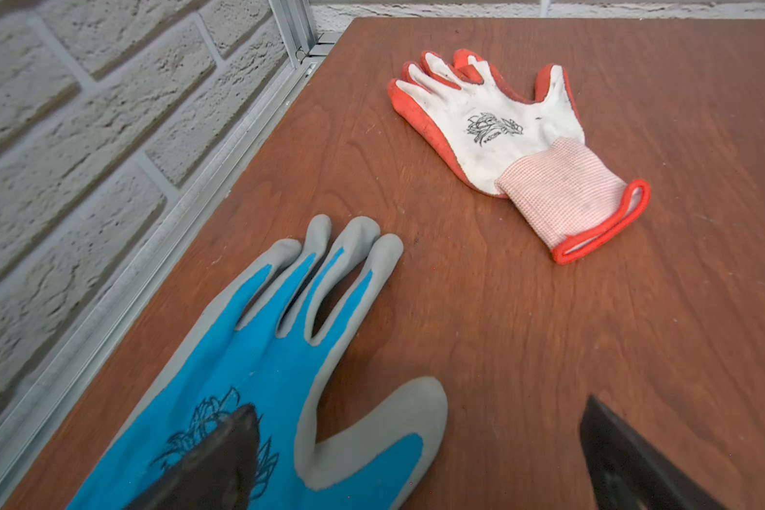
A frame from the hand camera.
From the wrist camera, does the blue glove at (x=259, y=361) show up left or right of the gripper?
left
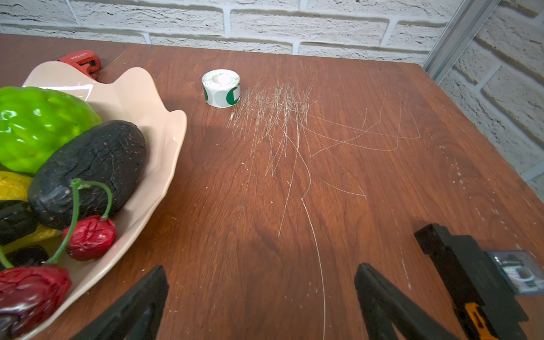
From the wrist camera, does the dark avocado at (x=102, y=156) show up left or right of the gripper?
left
